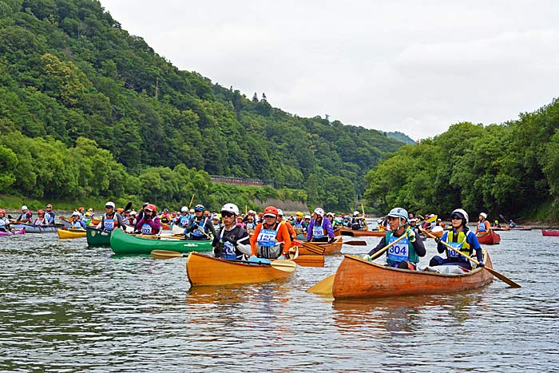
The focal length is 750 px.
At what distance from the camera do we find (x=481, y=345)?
504 inches

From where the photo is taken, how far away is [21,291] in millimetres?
18531

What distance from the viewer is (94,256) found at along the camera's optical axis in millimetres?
30219

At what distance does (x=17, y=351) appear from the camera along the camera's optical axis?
460 inches

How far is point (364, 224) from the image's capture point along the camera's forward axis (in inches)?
2589

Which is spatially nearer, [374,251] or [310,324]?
[310,324]

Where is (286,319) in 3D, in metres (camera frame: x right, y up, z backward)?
(0.13, -2.64, -14.88)

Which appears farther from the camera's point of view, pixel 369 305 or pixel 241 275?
pixel 241 275

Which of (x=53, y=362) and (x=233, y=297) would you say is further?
(x=233, y=297)

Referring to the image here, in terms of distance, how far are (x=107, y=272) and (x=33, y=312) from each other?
863 cm

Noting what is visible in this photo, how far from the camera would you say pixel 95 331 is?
44.3ft

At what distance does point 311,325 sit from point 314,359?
276cm

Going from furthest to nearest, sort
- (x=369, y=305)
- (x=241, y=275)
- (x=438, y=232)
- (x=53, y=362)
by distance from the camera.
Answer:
(x=438, y=232)
(x=241, y=275)
(x=369, y=305)
(x=53, y=362)

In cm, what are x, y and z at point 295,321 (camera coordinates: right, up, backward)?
(30, -264, -1470)

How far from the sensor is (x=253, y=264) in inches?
776

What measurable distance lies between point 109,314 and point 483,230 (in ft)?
118

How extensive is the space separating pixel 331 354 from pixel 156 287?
30.1 feet

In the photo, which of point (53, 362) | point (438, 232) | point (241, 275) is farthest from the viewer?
point (438, 232)

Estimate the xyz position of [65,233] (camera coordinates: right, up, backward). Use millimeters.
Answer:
(-12225, -2696, -43000)

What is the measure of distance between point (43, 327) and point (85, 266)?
41.2 feet

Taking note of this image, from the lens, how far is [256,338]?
513 inches

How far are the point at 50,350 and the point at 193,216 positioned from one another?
2172 cm

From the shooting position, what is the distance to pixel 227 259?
19.1m
